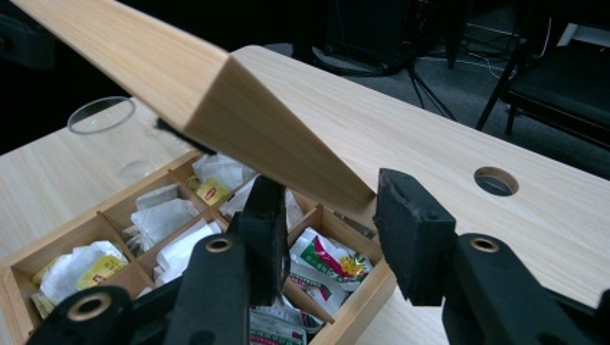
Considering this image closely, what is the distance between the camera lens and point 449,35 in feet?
5.685

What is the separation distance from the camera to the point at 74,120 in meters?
0.344

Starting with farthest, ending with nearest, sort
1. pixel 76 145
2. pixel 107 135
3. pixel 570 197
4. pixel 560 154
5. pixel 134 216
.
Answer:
pixel 560 154
pixel 76 145
pixel 570 197
pixel 107 135
pixel 134 216

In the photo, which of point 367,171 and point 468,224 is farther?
point 367,171

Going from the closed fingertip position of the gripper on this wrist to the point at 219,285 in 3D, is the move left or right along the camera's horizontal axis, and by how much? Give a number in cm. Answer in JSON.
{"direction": "left", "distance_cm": 2.4}

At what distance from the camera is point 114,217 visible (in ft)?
0.926

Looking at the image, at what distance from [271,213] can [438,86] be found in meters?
1.867

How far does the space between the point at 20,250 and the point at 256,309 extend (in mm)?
203

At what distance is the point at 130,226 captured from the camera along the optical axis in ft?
0.971

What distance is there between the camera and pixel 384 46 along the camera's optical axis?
1702 millimetres

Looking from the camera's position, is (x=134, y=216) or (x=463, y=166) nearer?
(x=134, y=216)

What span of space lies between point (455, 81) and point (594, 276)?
1683mm

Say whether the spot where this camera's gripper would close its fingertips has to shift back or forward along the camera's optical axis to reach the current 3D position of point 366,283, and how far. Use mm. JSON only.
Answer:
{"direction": "forward", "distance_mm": 105}

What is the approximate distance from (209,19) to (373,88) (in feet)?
2.951

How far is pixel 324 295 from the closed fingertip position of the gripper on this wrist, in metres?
0.136

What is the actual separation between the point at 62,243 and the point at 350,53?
182.1 cm

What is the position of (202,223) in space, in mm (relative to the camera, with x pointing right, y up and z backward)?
(-88, -44, -270)

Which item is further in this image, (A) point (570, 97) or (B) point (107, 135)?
(A) point (570, 97)

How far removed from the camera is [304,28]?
5.270 feet

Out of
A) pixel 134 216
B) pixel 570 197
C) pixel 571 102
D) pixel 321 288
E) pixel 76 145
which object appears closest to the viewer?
pixel 321 288

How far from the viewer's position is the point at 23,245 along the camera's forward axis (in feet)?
1.117

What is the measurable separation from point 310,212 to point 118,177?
0.288 m

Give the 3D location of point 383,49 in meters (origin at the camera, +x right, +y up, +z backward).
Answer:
(0.435, 0.675, -1.717)

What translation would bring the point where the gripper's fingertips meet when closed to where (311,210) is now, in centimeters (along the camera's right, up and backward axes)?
(-0.3, -2.6, -15.2)

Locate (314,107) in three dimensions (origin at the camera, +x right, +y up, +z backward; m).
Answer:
(0.016, 0.105, -0.506)

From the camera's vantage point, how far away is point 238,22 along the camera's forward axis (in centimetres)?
146.9

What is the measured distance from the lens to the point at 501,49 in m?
1.952
